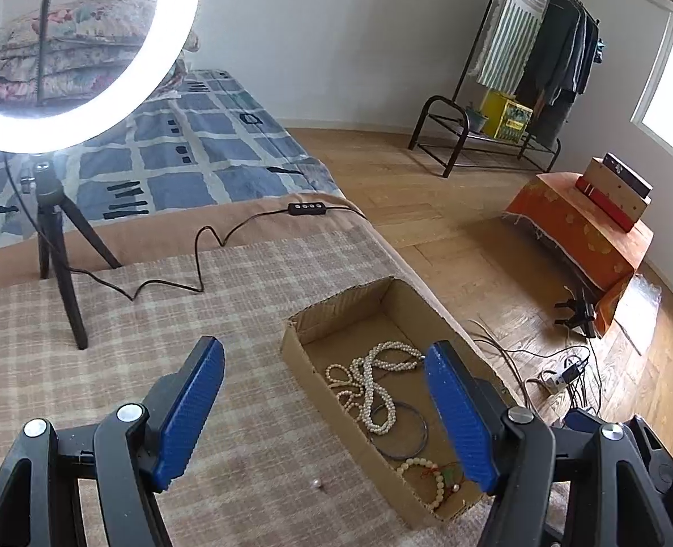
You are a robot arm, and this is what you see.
Operator: What's the straight distance from the spot at (600,367) over to the spot at (367,165)?
a: 1.99 m
b: 1.39 m
Robot: b
Operator: Depth comparison between the spot at (264,25) and the spot at (600,367): which is farther?
a: the spot at (264,25)
b: the spot at (600,367)
Robot: a
Operator: Depth-wise, which is further back, the spot at (486,170) or the spot at (506,369)?
a: the spot at (486,170)
b: the spot at (506,369)
Robot: a
Operator: What's the distance to the spot at (208,45) from the camera position?
a: 1.20 m
b: 2.62 m
c: 5.71 m
d: 12.44 m
Robot: a
Operator: Please determine how far apart the spot at (208,45) and the spot at (486,170) are.
a: 2.86 m
b: 1.86 m
Robot: b
Operator: is the spot at (524,235) further away than 3 m from cam
a: Yes
b: No
Robot: b
